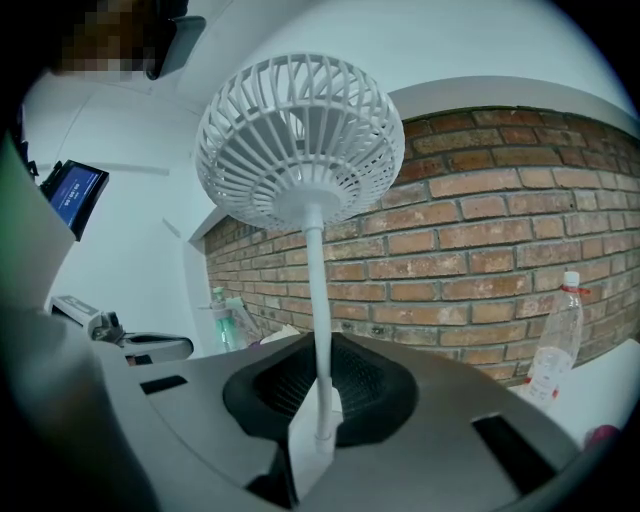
Verify: the grille near (299, 139) has smaller depth from the camera than the spot at (367, 252). Write 1 for yes and 0 for no.
1

distance from camera to the spot at (278, 253)?
around 23.0 in

Depth-wise, how much farther is the spot at (405, 228) than the spot at (337, 191)?
around 9.2 in

Straight-line distance, the spot at (349, 288) to the grille near (299, 139)?
around 15.5 in

Find the depth of the spot at (349, 288).
around 16.6 in

